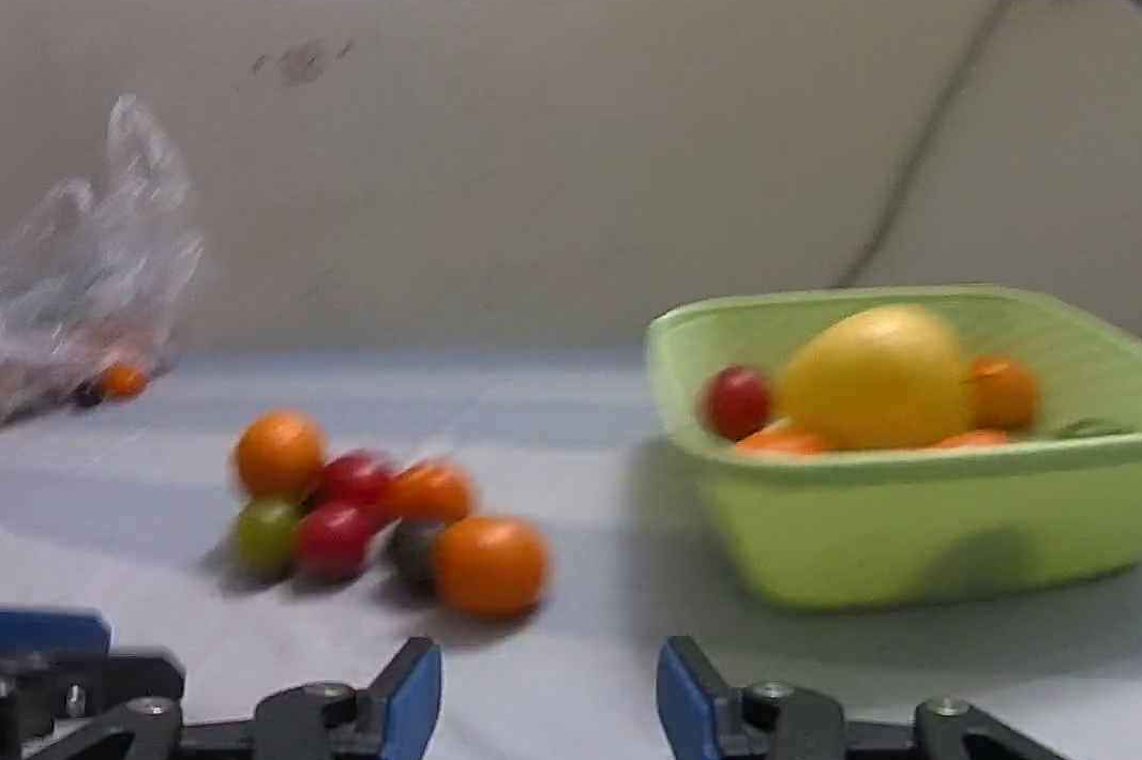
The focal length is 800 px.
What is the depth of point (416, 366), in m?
0.499
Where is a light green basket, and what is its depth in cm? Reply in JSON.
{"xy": [978, 520], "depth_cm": 17.5}
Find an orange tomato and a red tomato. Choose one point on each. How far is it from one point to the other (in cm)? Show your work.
Orange tomato: at (490, 564), depth: about 21.7 cm
Red tomato: at (335, 535), depth: about 25.1 cm
Gap in the image plane: about 5.2 cm
Depth gap = 25.1 - 21.7 = 3.4 cm
Total distance = sqrt(gap in the image plane^2 + depth gap^2) = sqrt(5.2^2 + 3.4^2) = 6.2 cm
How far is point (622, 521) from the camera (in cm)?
27.1
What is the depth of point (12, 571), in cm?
29.6
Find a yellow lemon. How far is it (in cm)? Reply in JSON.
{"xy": [876, 380], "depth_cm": 22.0}
